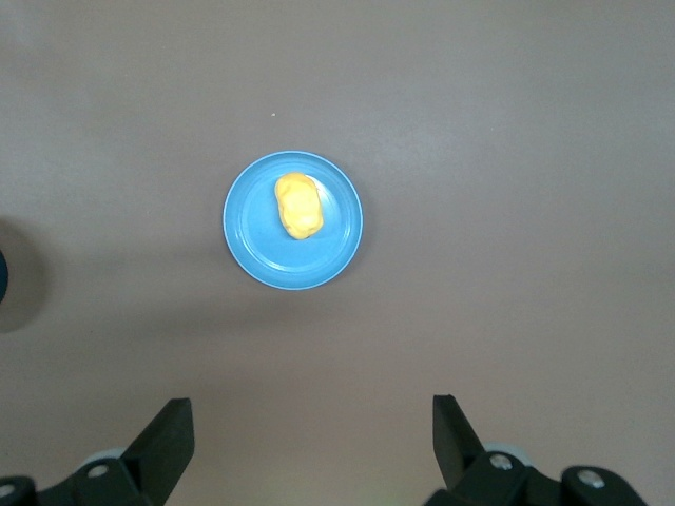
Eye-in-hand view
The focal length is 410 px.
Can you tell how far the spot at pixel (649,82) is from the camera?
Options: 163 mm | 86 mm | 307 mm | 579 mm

579 mm

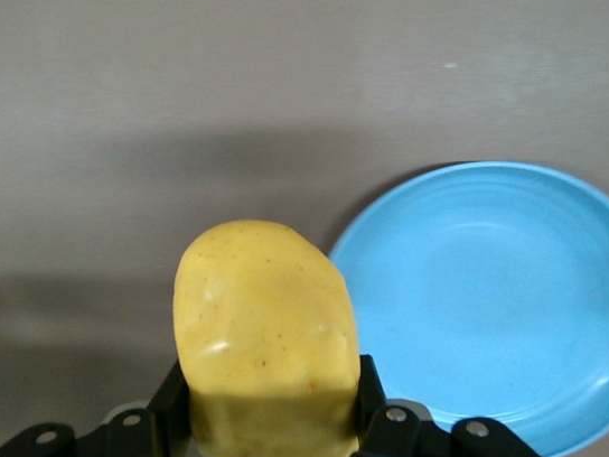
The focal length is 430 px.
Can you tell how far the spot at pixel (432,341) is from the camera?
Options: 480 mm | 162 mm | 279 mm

279 mm

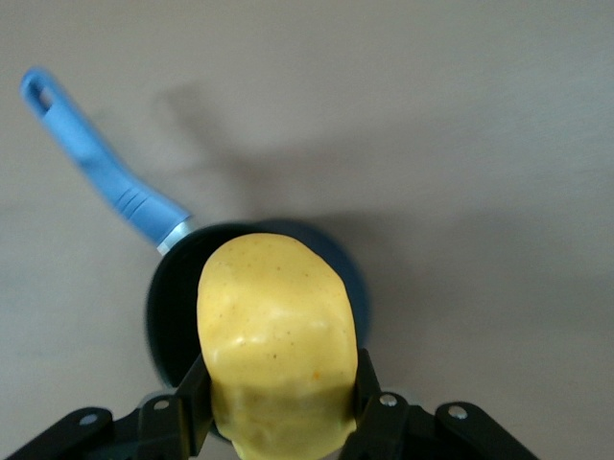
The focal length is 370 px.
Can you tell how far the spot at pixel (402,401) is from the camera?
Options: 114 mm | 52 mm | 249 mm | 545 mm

114 mm

